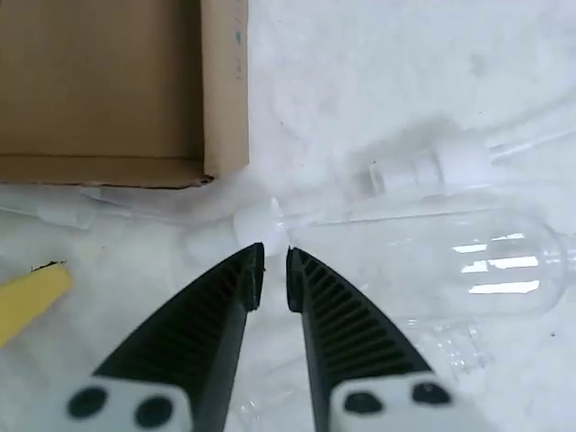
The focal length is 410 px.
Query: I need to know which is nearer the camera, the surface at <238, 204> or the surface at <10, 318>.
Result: The surface at <10, 318>
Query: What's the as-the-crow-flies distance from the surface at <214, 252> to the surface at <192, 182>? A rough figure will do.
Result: 5 centimetres
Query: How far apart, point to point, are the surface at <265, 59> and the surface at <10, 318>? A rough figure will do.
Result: 14 centimetres
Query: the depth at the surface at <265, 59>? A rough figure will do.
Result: 18 centimetres
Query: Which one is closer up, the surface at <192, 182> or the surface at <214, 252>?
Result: The surface at <192, 182>
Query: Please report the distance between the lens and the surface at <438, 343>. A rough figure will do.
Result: 19 centimetres
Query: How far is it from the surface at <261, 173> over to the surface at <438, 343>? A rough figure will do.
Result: 11 centimetres
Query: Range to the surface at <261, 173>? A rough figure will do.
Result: 19 centimetres
